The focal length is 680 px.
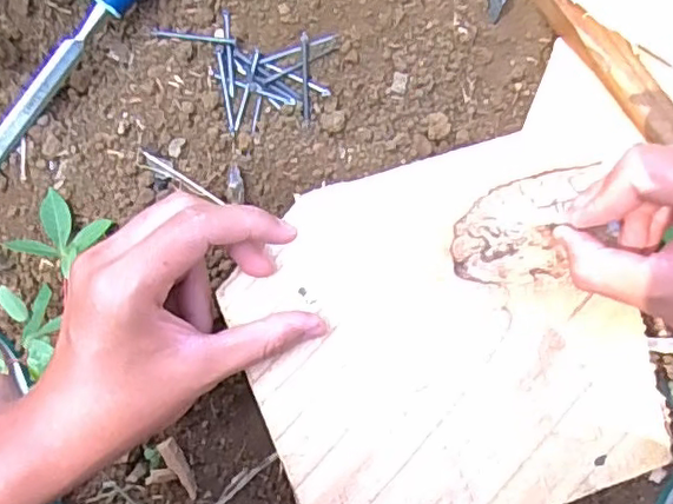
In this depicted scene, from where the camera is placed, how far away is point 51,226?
0.386 metres

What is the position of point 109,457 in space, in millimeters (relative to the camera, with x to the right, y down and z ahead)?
(-101, 91, 301)

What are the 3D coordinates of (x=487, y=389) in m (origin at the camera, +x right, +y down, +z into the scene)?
(0.079, 0.072, 0.358)

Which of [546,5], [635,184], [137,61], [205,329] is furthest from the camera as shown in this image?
[546,5]

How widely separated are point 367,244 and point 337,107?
10.2cm

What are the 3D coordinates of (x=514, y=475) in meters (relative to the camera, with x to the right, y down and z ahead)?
(0.095, 0.119, 0.364)

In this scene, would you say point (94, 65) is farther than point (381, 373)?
Yes

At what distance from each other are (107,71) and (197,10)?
0.219 feet

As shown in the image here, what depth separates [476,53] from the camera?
17.25 inches

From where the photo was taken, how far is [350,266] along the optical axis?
343 millimetres

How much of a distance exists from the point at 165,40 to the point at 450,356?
24.1cm

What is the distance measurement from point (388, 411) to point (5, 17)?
302mm

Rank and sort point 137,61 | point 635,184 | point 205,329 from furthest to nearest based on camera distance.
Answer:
1. point 137,61
2. point 205,329
3. point 635,184

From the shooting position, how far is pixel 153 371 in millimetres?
296

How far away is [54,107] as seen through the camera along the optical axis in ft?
1.309

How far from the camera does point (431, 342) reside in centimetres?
35.0

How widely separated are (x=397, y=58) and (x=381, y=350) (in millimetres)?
174

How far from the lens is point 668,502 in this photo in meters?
0.448

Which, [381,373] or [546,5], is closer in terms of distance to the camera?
[381,373]

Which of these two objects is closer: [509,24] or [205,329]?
[205,329]

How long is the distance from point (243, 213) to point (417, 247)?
9.7cm

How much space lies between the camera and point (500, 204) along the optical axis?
351 mm

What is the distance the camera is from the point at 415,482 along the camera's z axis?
35.6 cm
